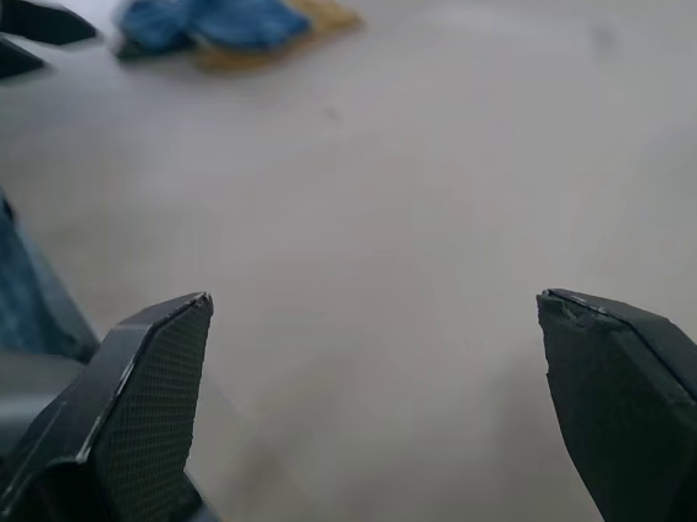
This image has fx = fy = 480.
Operator: Of pixel (x=27, y=259) and pixel (x=169, y=377), which has the smaller depth?
Robot: Pixel (x=169, y=377).
Operator: Of pixel (x=605, y=433) and pixel (x=0, y=241), which has the smaller depth?
Robot: Pixel (x=605, y=433).
Operator: Of pixel (x=604, y=435) and pixel (x=203, y=498), which has the smaller depth?
Robot: Pixel (x=604, y=435).
Operator: Please estimate how far pixel (x=605, y=433) lies from pixel (x=257, y=476).
Robot: 8.6 centimetres.
